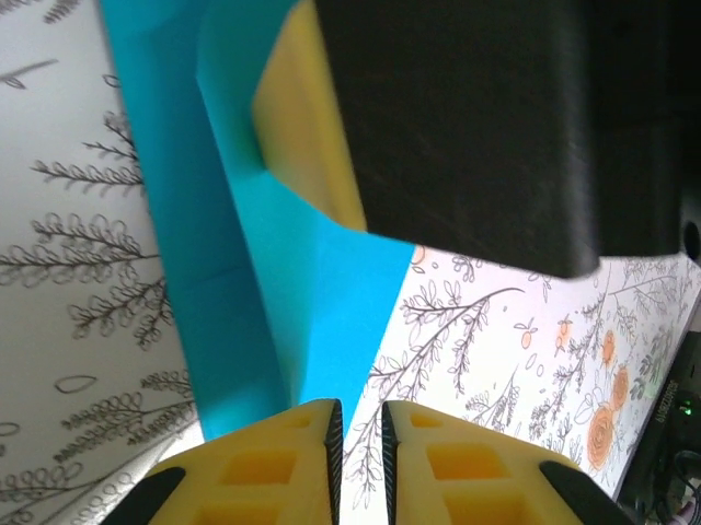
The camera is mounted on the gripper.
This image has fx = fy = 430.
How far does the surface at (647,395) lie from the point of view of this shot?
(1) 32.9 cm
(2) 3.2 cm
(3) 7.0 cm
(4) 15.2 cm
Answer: 1
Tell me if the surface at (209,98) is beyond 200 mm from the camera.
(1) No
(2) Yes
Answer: 1
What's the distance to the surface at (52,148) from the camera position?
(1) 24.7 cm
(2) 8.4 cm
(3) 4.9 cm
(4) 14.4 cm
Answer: 2
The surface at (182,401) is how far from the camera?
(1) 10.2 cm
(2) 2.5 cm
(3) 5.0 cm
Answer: 1
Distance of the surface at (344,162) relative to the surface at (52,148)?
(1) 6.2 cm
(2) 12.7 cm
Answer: 1
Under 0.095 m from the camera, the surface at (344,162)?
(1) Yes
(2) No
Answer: 1
